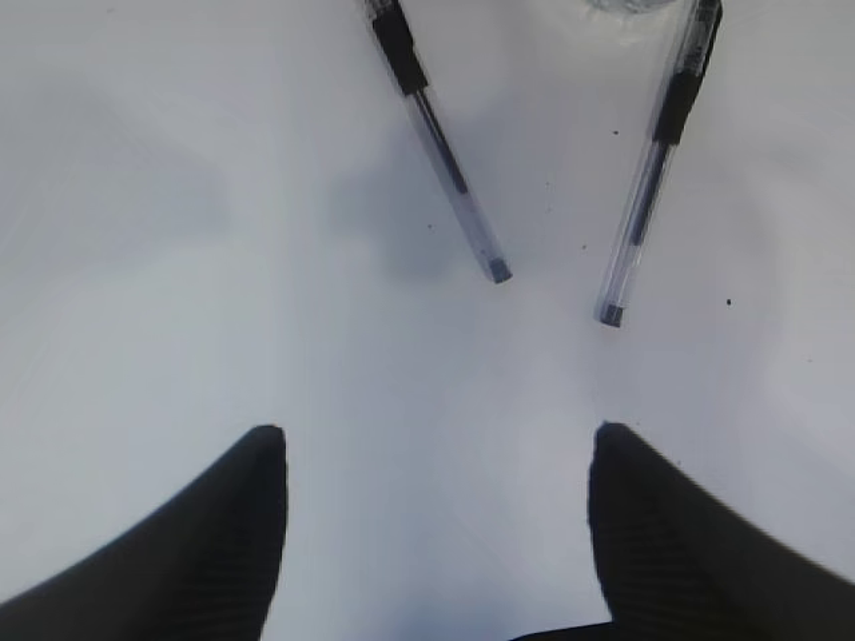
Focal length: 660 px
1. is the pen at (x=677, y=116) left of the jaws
No
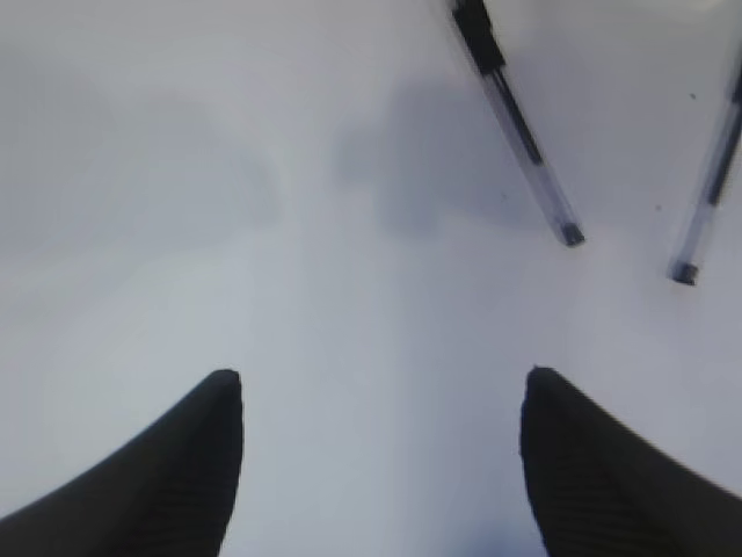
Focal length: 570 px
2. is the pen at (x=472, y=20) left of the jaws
No
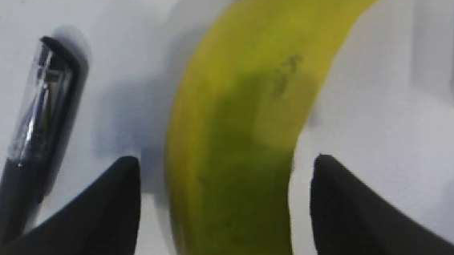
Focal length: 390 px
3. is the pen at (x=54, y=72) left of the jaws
Yes
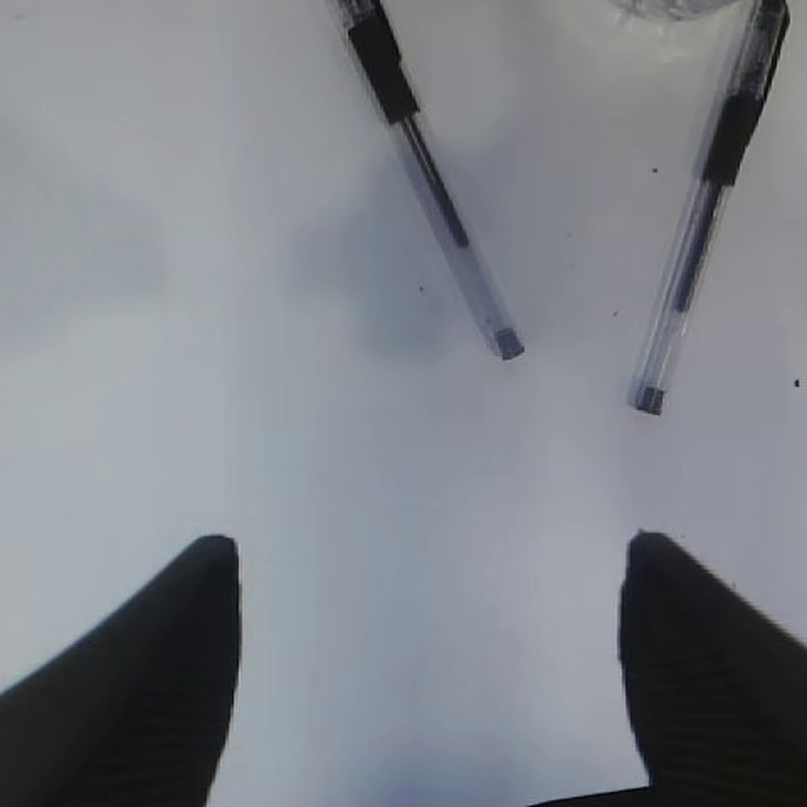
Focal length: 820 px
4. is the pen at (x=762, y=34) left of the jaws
No
